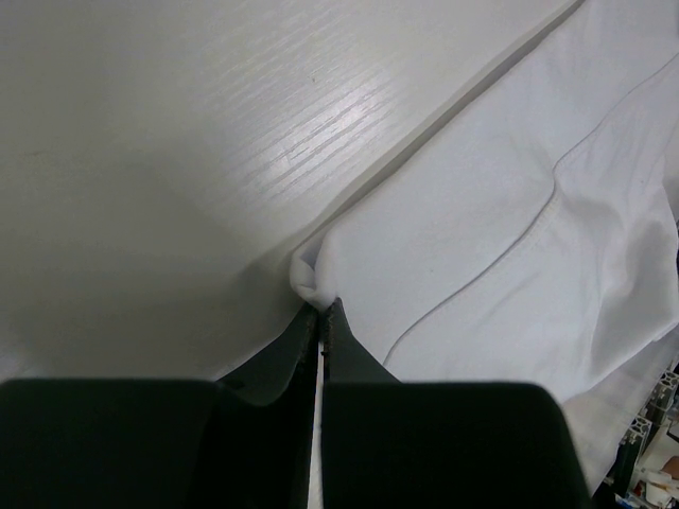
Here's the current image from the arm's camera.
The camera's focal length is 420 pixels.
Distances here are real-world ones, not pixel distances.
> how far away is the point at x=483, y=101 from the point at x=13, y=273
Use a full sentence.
The distance of the point at x=13, y=273 from the point at x=483, y=101 is about 0.164 m.
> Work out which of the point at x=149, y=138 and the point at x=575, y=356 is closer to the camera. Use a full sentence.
Between the point at x=575, y=356 and the point at x=149, y=138, the nearer to the camera turns out to be the point at x=149, y=138.
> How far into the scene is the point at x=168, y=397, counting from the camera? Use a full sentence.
From the look of it, the point at x=168, y=397 is 0.033 m from the camera.
